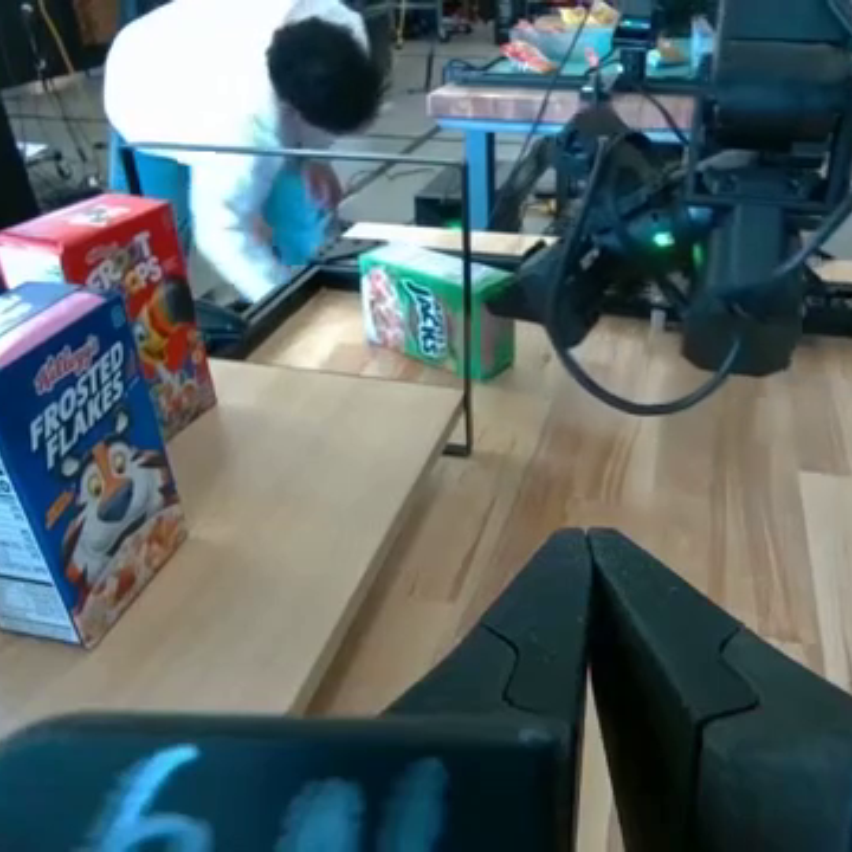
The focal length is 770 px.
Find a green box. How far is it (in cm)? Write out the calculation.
Location: (410, 275)
Endpoints: (422, 360), (451, 255)
Size in the image = √((451 - 422)² + (360 - 255)²) = 109 px
True size ≈ 8.2 cm
Depth = focal length · true size / size in the image = 770 · 8.2 / 109 = 57.9 cm
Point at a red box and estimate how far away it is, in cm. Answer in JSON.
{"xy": [105, 247], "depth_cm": 35.3}
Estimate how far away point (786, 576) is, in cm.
39.4
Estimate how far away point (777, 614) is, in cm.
37.2
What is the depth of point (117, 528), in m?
0.303
